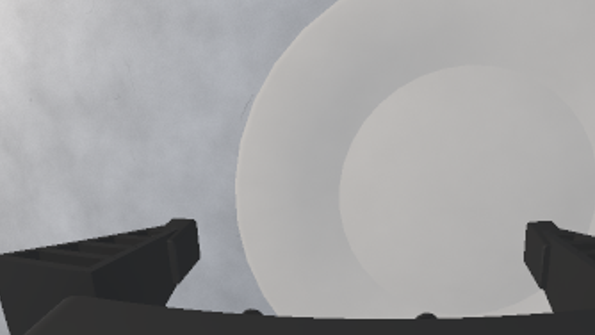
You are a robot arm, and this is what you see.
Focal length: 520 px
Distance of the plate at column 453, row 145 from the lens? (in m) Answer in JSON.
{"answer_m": 0.272}

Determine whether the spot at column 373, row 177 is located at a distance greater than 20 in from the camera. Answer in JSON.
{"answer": false}

